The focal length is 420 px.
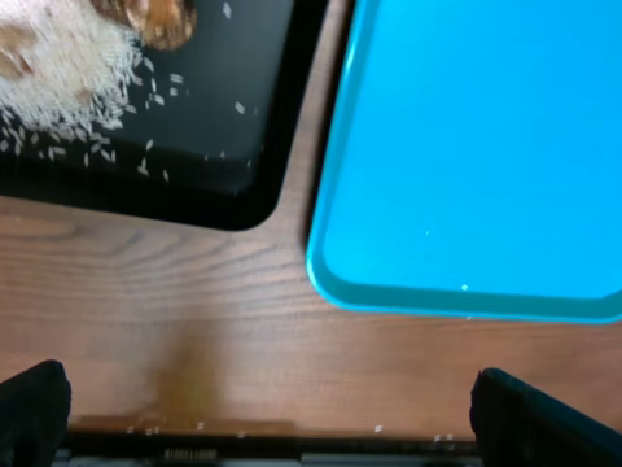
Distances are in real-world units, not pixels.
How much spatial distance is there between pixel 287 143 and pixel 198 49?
0.07 metres

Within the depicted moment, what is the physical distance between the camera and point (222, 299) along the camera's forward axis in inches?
12.24

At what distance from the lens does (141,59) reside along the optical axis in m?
0.22

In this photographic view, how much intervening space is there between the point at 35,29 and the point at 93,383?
0.859 feet

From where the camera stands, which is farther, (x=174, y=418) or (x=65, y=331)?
(x=174, y=418)

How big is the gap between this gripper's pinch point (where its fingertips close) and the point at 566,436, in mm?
56

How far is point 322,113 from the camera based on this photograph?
261 millimetres

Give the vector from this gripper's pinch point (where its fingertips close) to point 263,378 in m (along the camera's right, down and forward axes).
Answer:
(-0.031, 0.089, 0.262)

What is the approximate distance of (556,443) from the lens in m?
0.07

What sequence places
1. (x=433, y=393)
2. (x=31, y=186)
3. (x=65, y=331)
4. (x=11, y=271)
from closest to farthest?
(x=31, y=186)
(x=11, y=271)
(x=65, y=331)
(x=433, y=393)

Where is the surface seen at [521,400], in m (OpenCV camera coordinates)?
(0.039, 0.031, 0.081)

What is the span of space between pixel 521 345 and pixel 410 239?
0.17 m

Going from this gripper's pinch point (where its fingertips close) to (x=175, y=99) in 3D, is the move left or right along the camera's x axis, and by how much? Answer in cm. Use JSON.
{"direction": "left", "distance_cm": 6.9}

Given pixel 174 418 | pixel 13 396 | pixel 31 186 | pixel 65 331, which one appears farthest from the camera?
pixel 174 418

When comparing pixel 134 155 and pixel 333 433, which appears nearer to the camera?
pixel 134 155

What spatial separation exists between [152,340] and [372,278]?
0.18 m

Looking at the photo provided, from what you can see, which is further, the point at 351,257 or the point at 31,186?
the point at 351,257

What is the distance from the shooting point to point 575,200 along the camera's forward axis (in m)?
0.33

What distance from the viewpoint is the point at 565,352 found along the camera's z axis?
1.339 feet

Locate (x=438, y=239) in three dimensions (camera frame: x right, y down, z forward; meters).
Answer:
(0.093, 0.004, 0.320)

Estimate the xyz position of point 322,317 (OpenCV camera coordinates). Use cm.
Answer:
(0.8, 6.6, 33.6)

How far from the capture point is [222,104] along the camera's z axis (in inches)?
9.60

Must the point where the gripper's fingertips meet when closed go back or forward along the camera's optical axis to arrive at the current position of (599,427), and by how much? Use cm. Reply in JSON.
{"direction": "back", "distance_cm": 2.4}

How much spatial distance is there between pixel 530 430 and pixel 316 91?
0.22 m

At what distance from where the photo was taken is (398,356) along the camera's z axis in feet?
1.22

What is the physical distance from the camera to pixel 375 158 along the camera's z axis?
28.0cm
